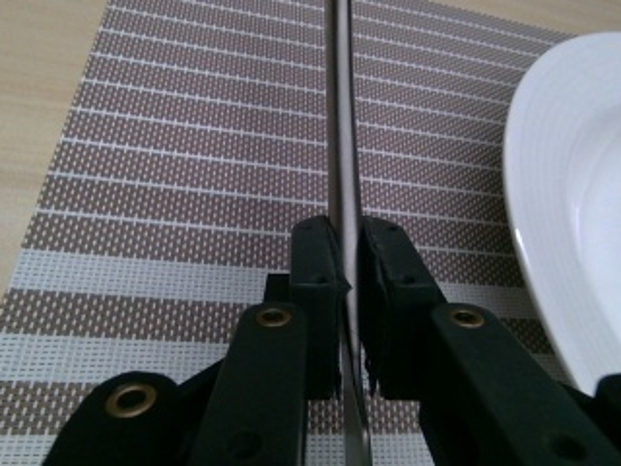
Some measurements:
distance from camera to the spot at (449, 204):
15.5 cm
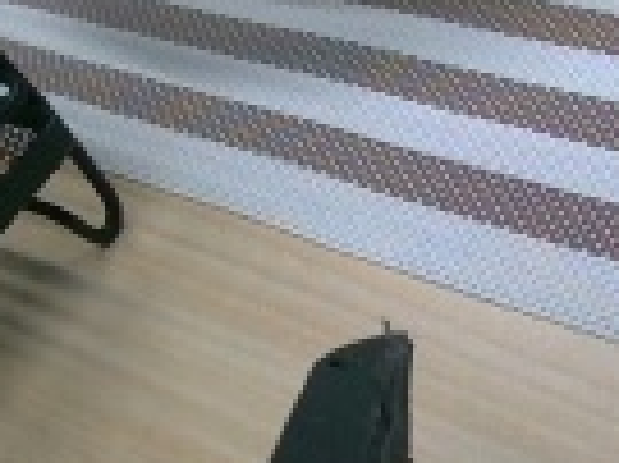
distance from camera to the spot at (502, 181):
18.3 cm
